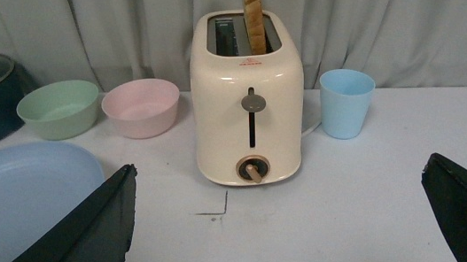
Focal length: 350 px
<question>What horizontal direction, left or right, takes the light blue plate seen at column 15, row 191 to the blue cup in this picture?</question>
<answer>Right.</answer>
<question>Is the blue cup under 0.08m wide?</question>
<answer>Yes.</answer>
<question>Is the cream toaster wider than 0.3m across?</question>
<answer>No.</answer>
<question>Judging by the photo, is the cream toaster more to the left or more to the right than the green bowl seen at column 68, row 100?</question>
<answer>Right.</answer>
